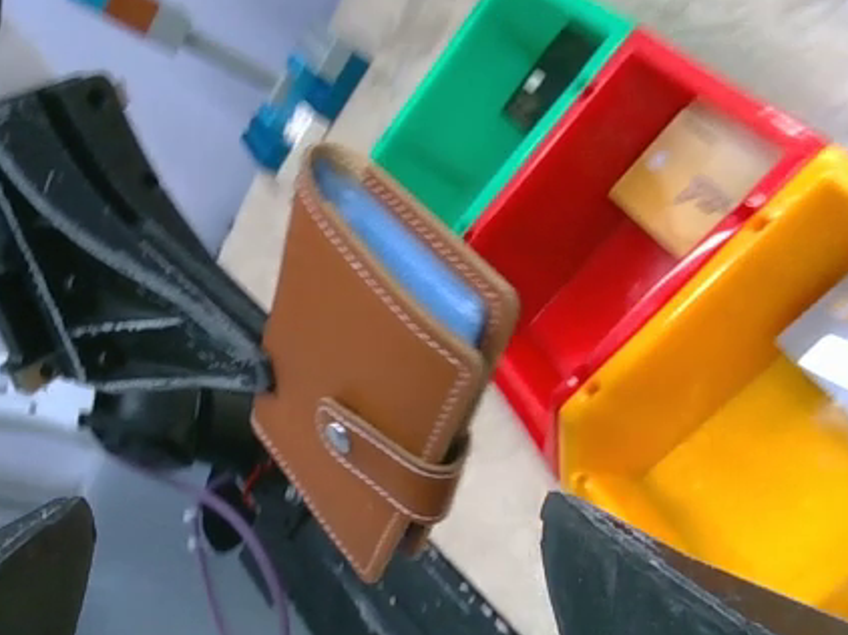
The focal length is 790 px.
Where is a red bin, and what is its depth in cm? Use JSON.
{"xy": [591, 274], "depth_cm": 44.1}
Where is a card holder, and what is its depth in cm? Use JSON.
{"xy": [364, 418], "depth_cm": 20.4}
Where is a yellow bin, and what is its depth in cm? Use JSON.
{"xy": [698, 435], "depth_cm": 37.1}
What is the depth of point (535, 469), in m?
0.443
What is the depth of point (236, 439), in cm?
61.0
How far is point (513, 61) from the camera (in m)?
0.472
